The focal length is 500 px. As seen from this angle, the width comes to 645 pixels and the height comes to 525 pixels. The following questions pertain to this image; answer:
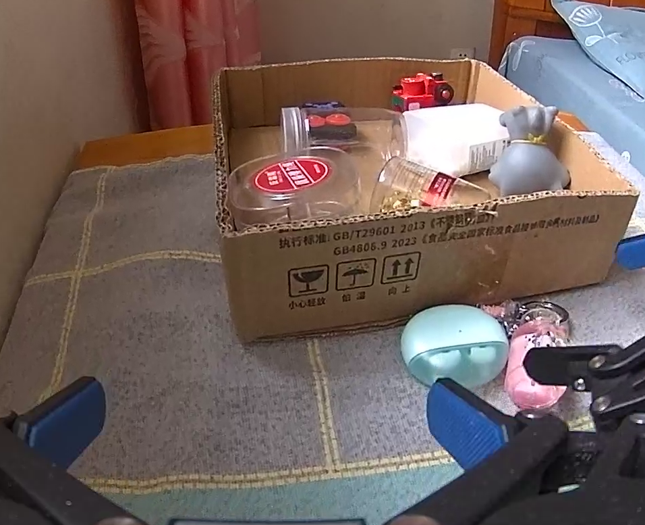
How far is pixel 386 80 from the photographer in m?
0.447

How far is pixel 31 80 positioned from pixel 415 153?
1.027ft

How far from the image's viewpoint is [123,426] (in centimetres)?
22.9

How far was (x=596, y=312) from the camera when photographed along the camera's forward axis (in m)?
0.299

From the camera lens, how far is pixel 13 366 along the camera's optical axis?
252 mm

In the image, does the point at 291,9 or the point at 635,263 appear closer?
the point at 635,263

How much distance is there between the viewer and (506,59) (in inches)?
49.44

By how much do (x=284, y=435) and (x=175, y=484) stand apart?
0.188 feet

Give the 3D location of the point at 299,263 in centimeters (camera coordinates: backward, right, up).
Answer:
(-24.2, -1.1, -0.1)

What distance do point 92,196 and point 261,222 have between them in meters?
0.202

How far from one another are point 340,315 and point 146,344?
0.360ft

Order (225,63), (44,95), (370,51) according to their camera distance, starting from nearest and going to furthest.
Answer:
(44,95) → (225,63) → (370,51)

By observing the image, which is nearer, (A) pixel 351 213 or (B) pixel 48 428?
(B) pixel 48 428

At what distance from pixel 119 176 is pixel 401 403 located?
30.1 cm

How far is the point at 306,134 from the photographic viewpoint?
1.121ft

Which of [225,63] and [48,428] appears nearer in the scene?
[48,428]

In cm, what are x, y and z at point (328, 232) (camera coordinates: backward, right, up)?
(-23.3, 0.3, 1.4)

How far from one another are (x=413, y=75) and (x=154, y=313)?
1.058ft

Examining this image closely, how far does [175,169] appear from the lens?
409 millimetres

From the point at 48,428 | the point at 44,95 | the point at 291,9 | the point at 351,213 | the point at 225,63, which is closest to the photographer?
the point at 48,428

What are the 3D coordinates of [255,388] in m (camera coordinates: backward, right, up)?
(-0.250, -0.034, -0.064)

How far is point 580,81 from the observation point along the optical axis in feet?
3.213

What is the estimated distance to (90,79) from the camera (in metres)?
0.499
